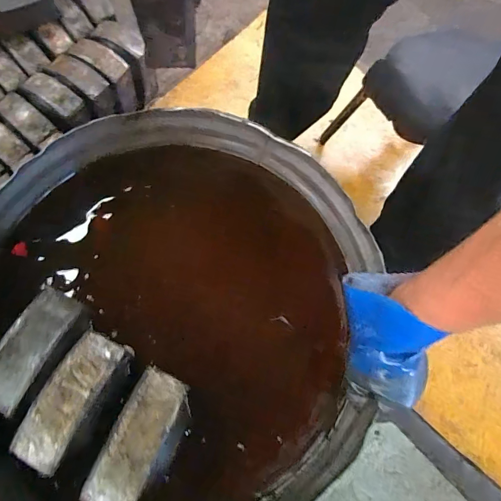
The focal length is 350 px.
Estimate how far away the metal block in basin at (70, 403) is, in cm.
41.7
